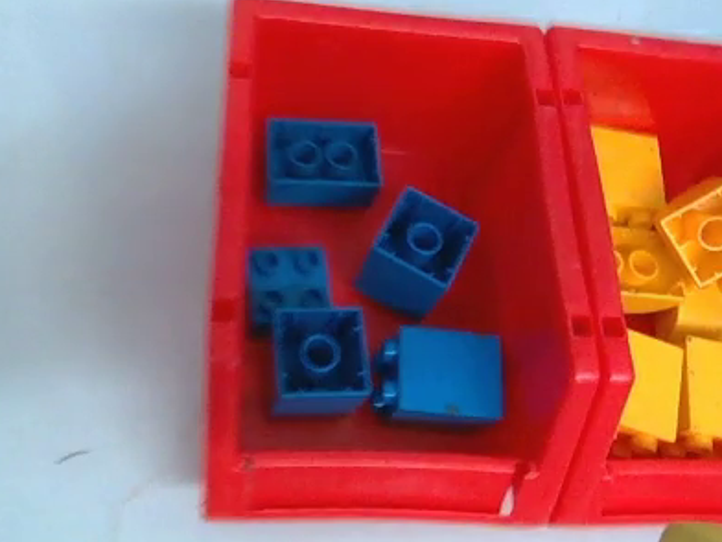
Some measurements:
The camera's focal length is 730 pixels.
Input: Would someone be mistaken to describe the red tray at (461, 96) as smaller than the blue lego at (441, 373)?
Output: Yes.
Input: Suppose the length of the red tray at (461, 96) minus the length of the blue brick at (419, 249) came out below zero. Must something have gone wrong?
Output: Yes.
